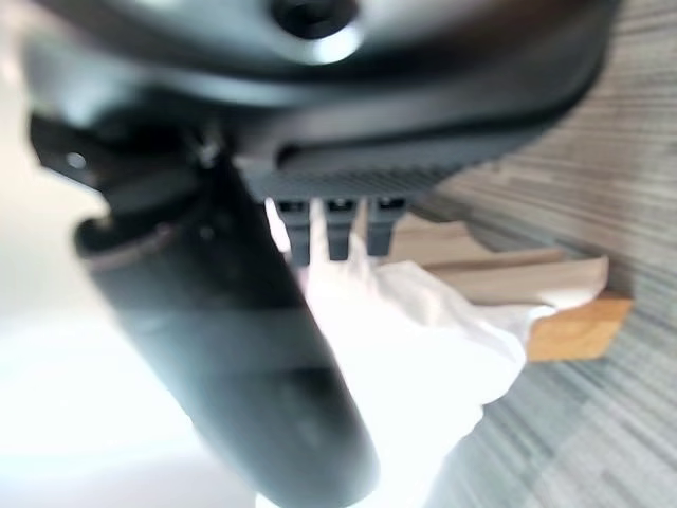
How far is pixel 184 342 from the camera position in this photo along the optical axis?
2.72 inches

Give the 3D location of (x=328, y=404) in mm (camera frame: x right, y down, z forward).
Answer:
(-2, 41, 93)

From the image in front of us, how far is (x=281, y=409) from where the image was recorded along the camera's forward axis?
0.084 meters

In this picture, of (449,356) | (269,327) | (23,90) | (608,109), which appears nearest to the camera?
(23,90)

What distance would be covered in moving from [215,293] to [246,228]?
0.016m

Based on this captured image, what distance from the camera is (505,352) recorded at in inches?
21.28

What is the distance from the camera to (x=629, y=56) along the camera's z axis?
686mm

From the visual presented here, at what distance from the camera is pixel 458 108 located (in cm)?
6.0

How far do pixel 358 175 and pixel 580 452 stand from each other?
1.023 meters

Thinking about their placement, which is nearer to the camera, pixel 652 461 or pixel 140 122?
pixel 140 122

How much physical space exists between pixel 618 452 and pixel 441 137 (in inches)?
38.03

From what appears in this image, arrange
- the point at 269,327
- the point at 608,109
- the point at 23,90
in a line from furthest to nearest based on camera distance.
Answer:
the point at 608,109 > the point at 269,327 > the point at 23,90

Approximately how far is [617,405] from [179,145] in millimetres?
967

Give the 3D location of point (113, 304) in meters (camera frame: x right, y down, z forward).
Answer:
(-0.044, 0.008, 0.063)

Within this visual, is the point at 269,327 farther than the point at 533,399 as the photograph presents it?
No

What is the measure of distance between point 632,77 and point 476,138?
950 mm

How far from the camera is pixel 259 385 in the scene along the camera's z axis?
8.0 centimetres

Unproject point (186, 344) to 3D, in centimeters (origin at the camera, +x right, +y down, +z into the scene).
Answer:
(-3.3, 1.7, 7.0)

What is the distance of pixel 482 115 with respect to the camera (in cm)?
6.2

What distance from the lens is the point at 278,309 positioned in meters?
0.080

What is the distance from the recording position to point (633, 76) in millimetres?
680

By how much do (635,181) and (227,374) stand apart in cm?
91.8

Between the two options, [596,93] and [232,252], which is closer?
[232,252]
